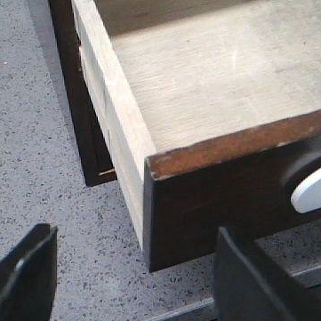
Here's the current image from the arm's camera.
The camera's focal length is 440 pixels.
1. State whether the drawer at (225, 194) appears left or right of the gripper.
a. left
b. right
b
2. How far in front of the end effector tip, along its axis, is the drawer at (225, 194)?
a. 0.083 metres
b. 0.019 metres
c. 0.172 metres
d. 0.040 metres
d
